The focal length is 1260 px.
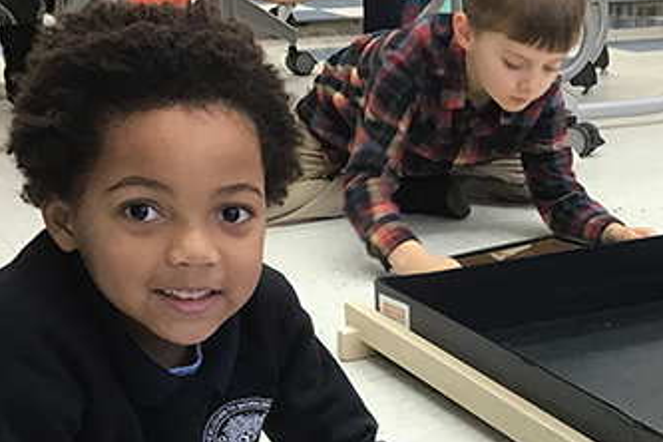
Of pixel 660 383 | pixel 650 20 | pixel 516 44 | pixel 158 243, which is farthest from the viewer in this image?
pixel 650 20

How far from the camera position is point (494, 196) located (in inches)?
77.4

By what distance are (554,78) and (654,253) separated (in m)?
0.28

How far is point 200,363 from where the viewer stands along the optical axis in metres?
0.82

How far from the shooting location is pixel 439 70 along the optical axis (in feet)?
5.21

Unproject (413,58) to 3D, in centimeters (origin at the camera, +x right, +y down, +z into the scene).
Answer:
(10, -20, 158)

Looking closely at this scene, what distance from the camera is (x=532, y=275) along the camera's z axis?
1280 mm

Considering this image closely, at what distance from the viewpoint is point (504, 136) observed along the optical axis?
164 centimetres

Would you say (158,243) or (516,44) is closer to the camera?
(158,243)

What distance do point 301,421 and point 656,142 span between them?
1.66m

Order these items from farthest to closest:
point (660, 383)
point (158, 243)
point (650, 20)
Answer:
point (650, 20), point (660, 383), point (158, 243)

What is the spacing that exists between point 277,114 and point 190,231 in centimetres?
10

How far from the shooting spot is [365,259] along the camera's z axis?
5.50ft

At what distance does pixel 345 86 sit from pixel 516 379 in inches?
31.9

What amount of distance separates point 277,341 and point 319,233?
0.95 m

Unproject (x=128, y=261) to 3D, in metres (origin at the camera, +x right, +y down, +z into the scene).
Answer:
(-0.12, 0.02, 0.74)

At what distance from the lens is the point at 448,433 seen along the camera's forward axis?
1.12 m

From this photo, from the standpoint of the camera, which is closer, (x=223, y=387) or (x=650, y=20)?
(x=223, y=387)

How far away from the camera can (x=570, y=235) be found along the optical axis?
5.31ft

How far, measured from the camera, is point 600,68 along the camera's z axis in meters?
3.28

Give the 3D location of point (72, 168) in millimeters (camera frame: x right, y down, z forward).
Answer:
(-150, -30, 750)

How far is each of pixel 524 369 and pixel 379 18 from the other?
2.14 m

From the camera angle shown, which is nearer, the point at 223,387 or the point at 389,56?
the point at 223,387
